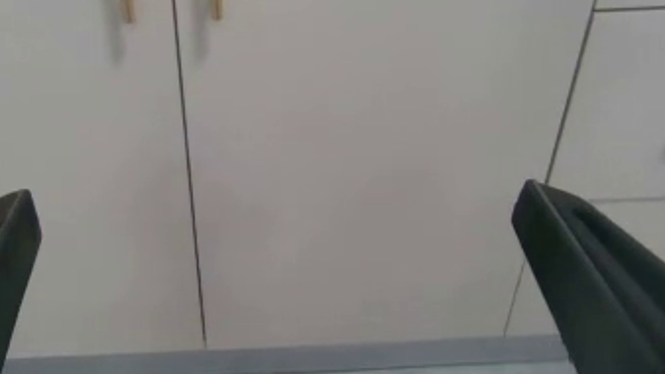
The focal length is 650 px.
1. What's the depth to the point at (168, 79)? Roughly is fine. Reply in plain English.
By my estimate, the point at (168, 79) is 64 cm from the camera.
2. what is distance between the point at (54, 130) and the point at (235, 60)
Roughly is fine. Reply in plain English.
The point at (235, 60) lies at a distance from the point at (54, 130) of about 21 cm.
3. Check if the point at (180, 52) is closer to camera than the point at (622, 83). Answer yes or no.
Yes
4. depth from camera for the point at (569, 36)
Roughly is fine. Reply in plain English.
The camera sees the point at (569, 36) at a depth of 69 cm.
5. Determine the distance from the point at (622, 83) to the point at (569, 36). Roughly is fine. Reply in plain English.
A straight line from the point at (622, 83) to the point at (569, 36) would be 9 cm long.
6. how far away is the point at (506, 52) from the camera in this shot
Roughly is fine. Reply in plain English.
The point at (506, 52) has a depth from the camera of 69 cm.
7. Please give distance of the point at (168, 79) from the point at (180, 52). Roughly is fine. Reply in plain English.
The direct distance between the point at (168, 79) and the point at (180, 52) works out to 3 cm.
